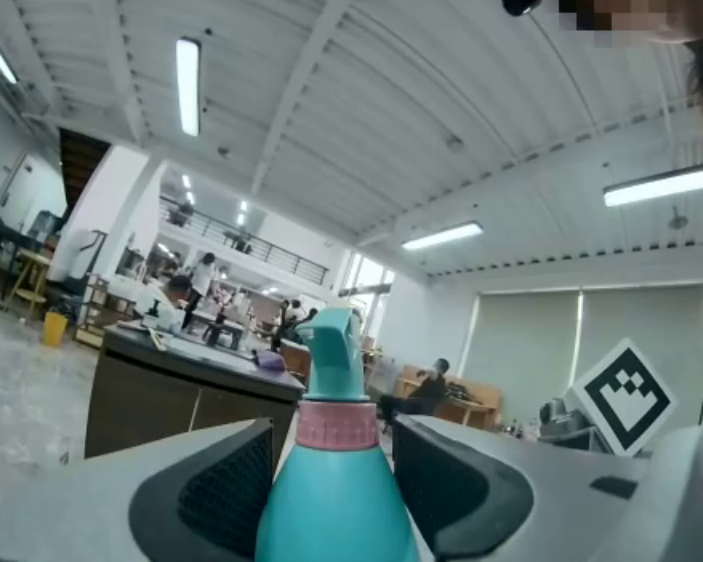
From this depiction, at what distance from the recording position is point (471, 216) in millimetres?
2882

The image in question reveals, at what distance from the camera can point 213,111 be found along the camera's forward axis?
2.147 m

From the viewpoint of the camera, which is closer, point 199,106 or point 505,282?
point 199,106

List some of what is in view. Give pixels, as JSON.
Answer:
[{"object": "bottle", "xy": [338, 554]}]

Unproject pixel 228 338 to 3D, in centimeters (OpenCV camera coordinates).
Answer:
(-201.3, 93.9, 357.2)

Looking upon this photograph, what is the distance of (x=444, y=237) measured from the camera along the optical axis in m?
2.834

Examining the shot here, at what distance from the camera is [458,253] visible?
383.9 cm

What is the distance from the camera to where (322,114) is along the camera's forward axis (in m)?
2.031

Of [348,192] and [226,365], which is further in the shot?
[348,192]

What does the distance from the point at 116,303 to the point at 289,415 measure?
12.011 ft

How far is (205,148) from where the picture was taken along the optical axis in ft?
9.124

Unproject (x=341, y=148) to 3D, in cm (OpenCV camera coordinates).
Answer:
(-7.9, -141.4, 241.2)

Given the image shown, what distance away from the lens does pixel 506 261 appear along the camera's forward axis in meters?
3.558

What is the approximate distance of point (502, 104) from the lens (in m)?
1.465

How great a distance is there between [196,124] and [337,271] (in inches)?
166.50

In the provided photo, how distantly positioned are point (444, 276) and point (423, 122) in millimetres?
3380

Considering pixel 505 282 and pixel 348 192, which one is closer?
pixel 348 192

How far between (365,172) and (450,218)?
49.21 inches
